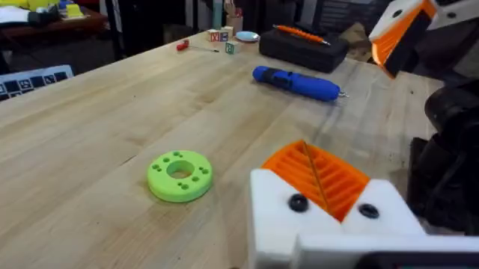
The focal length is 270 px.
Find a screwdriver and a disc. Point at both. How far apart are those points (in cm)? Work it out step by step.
Screwdriver: pixel (298, 82), depth: about 61.9 cm
Disc: pixel (179, 175), depth: about 39.4 cm
Difference across the image: about 28.5 cm
Depth difference = 61.9 - 39.4 = 22.5 cm
Distance = sqrt(difference across the image^2 + depth difference^2) = sqrt(28.5^2 + 22.5^2) = 36.3 cm
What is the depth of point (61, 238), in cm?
30.3
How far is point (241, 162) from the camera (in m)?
0.431
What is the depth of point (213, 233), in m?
0.324
